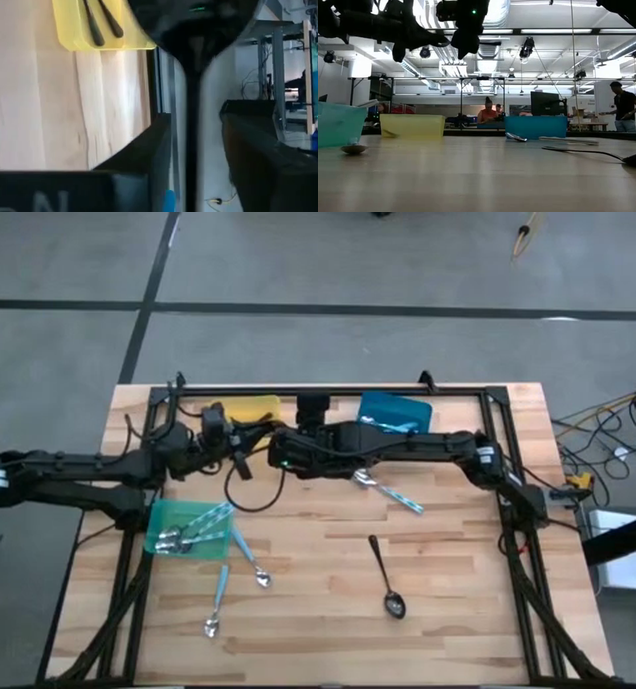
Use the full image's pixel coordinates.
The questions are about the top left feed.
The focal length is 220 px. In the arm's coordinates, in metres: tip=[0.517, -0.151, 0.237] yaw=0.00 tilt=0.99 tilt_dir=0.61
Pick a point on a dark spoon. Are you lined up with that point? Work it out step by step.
Dark spoon: pixel (192, 6)
Spot straight below the gripper: (31, 119)
Gap right in the picture ≈ -0.012 m (as if seen from straight overhead; perspective puts the point's pixel right of the landing spot)
Gap up in the picture ≈ 0.055 m
Picture right, in the arm's axes = (cos(yaw), sin(yaw)) = (cos(0.00), sin(0.00)) = (1.000, 0.000)
Picture up, in the arm's axes = (-sin(yaw), cos(yaw)) = (0.000, 1.000)
Move = gap right × picture right + gap up × picture up = -0.012 × (1.000, 0.000) + 0.055 × (0.000, 1.000) = (-0.012, 0.055) m
Target = tip + move = (0.517, -0.151) + (-0.012, 0.055) = (0.505, -0.096) m
Distance to move = √((-0.012)² + 0.055²) = 0.056 m
Lined up (within 0.02 m)? 0.056 ≥ 0.02, so no
